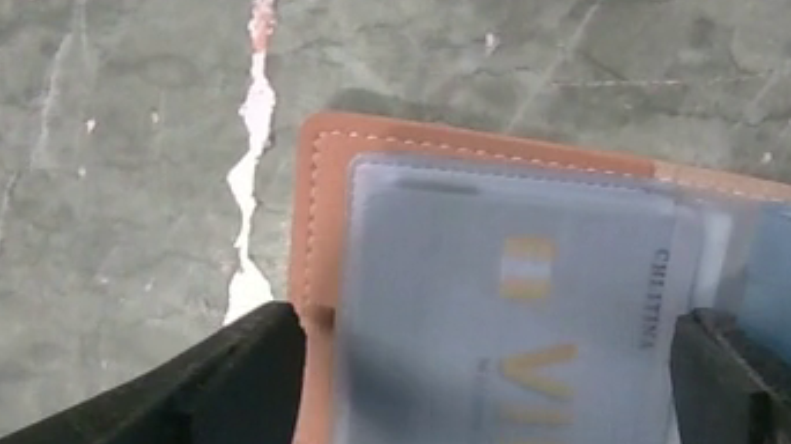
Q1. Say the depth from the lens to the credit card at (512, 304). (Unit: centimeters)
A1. Close to 15.0 centimeters.

